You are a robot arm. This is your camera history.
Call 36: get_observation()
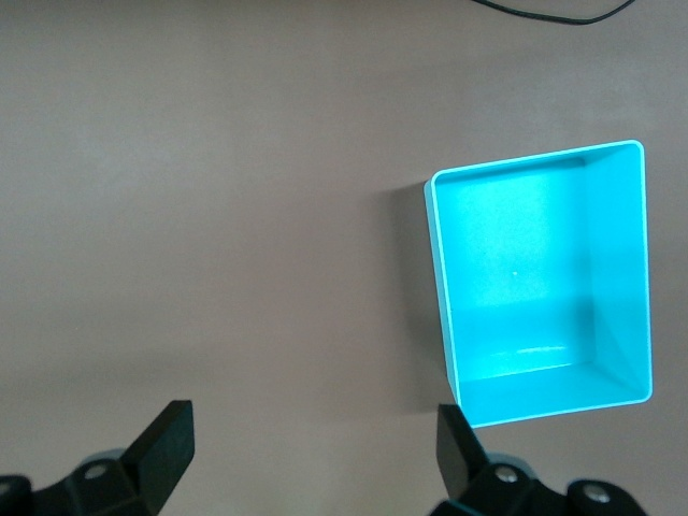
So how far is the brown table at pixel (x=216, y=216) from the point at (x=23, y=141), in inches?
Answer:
10.8 inches
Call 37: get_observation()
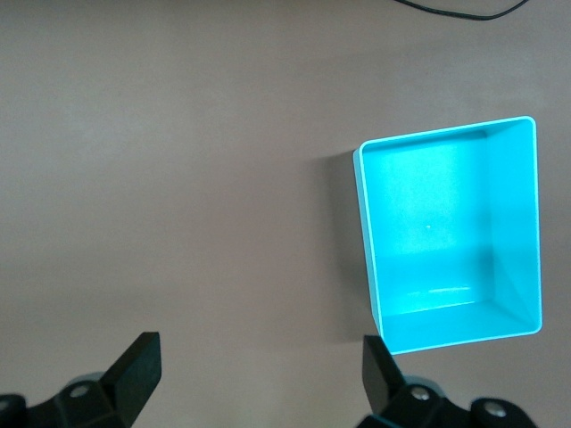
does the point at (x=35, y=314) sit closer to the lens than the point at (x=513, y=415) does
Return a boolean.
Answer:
False
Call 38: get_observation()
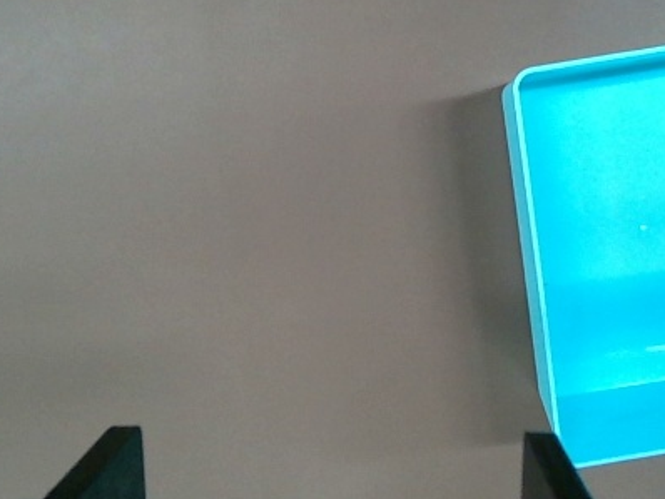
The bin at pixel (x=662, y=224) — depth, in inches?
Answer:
22.4 inches
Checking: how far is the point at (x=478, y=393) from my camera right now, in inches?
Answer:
24.4 inches
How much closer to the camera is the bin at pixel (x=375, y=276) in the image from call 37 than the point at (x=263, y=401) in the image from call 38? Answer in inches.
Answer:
4.8 inches
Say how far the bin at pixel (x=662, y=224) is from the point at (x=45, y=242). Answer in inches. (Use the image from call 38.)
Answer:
22.2 inches
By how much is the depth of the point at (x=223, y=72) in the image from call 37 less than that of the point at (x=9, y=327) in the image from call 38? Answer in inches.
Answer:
3.4 inches
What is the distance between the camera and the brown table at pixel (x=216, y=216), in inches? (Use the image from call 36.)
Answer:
22.6 inches
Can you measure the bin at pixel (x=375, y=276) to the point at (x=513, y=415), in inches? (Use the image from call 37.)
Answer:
16.8 inches
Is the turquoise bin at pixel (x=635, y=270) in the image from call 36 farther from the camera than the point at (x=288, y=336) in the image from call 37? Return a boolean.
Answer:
False
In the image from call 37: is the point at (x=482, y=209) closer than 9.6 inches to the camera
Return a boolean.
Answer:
False
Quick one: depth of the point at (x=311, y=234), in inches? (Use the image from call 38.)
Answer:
23.3 inches
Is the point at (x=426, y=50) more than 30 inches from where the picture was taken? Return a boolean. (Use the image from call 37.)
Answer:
False
